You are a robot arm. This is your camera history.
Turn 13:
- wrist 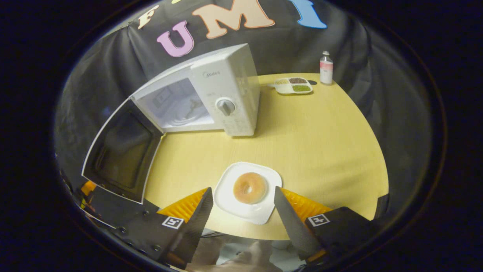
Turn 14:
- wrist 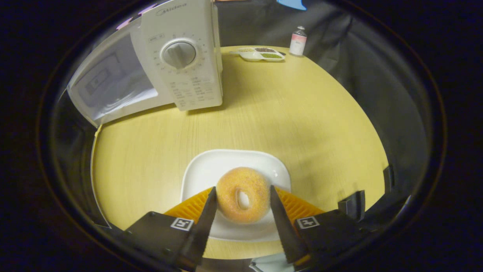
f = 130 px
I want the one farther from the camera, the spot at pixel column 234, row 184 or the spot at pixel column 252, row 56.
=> the spot at pixel column 252, row 56
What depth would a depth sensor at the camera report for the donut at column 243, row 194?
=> 12.8 cm
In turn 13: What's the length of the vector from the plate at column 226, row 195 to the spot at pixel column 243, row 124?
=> 19.9 cm
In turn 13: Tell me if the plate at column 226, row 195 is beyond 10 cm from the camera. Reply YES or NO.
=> YES
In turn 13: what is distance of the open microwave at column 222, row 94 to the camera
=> 24.1 cm
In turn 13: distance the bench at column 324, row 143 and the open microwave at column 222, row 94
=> 28.1 cm
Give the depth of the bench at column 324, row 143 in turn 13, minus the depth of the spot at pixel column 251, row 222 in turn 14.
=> 16.7 cm
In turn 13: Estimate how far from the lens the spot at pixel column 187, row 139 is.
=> 43.4 cm
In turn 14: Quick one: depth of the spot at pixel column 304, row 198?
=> 13.8 cm
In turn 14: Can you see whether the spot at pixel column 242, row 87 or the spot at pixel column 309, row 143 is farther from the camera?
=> the spot at pixel column 242, row 87
